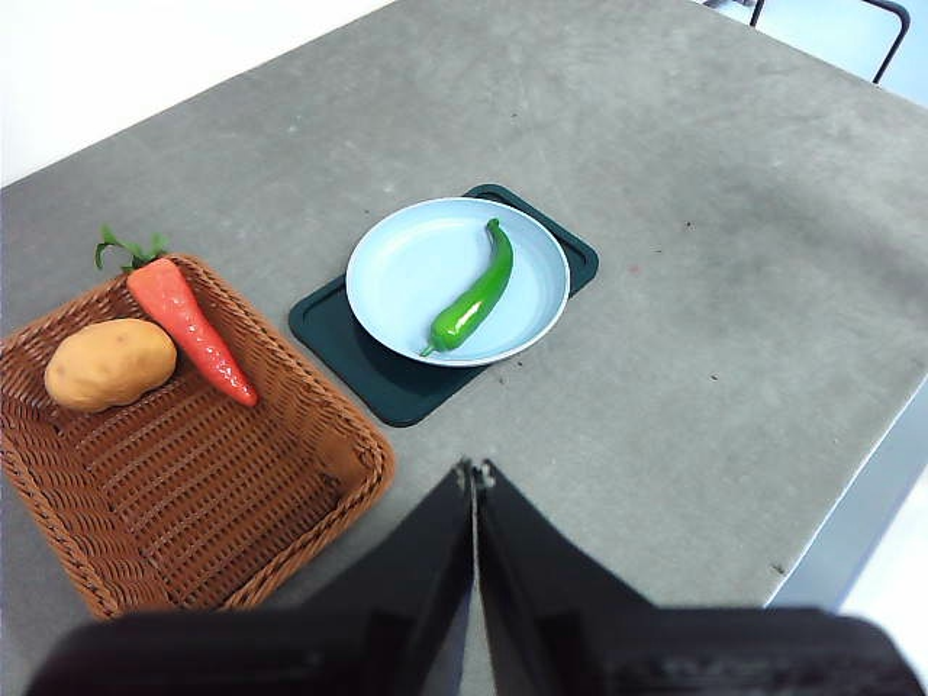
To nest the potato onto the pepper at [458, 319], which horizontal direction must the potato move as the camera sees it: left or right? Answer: right
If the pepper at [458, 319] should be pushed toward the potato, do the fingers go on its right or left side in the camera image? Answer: right
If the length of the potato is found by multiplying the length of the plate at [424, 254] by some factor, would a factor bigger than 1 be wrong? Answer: yes
